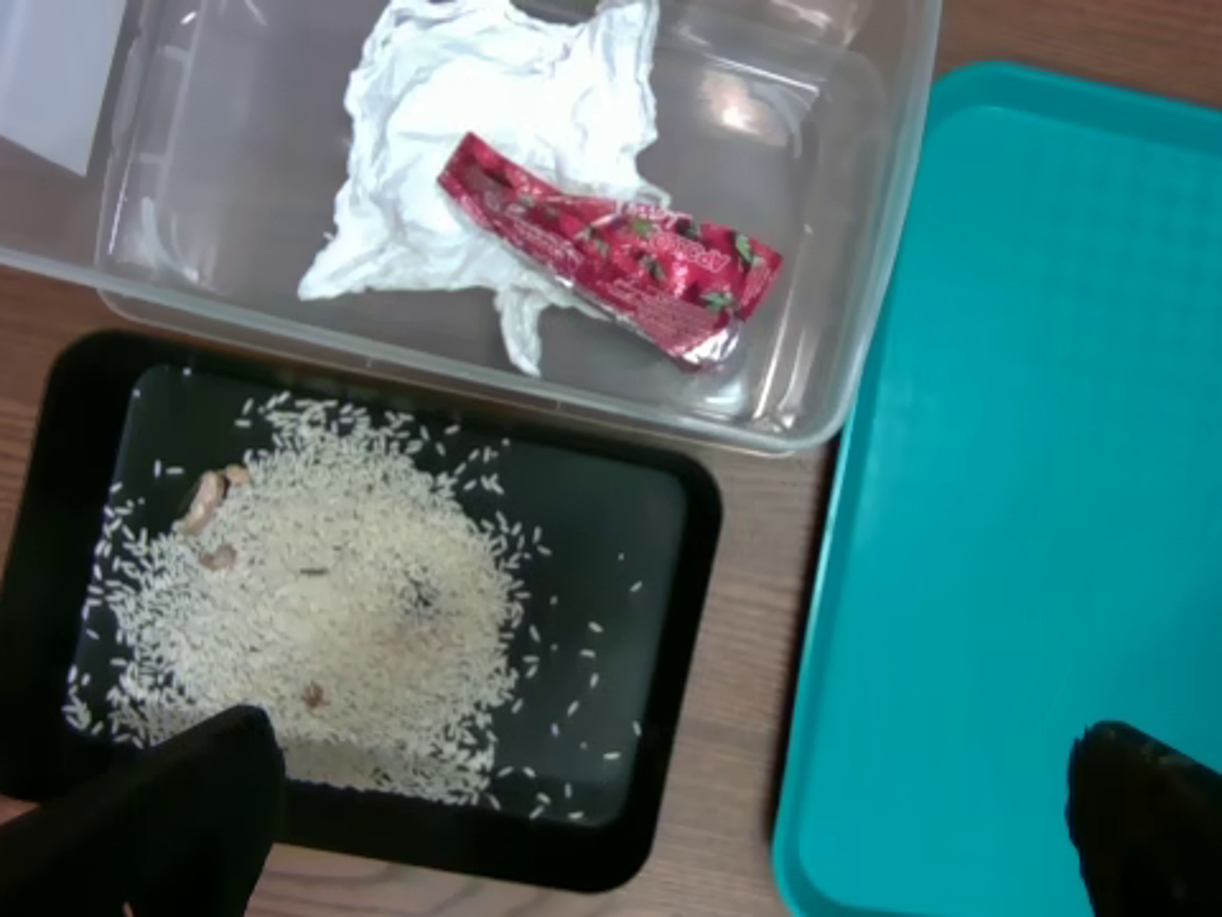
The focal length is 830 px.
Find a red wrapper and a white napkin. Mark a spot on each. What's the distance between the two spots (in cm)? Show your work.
Red wrapper: pixel (614, 243), depth ≈ 33.5 cm
White napkin: pixel (477, 128), depth ≈ 33.2 cm
Gap in the image plane ≈ 7.2 cm
Depth gap = 33.5 - 33.2 = 0.3 cm
Total distance = sqrt(gap in the image plane^2 + depth gap^2) = sqrt(7.2^2 + 0.3^2) = 7.2 cm
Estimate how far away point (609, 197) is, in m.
0.34
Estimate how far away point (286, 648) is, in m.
0.36
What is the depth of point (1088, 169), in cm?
39.5
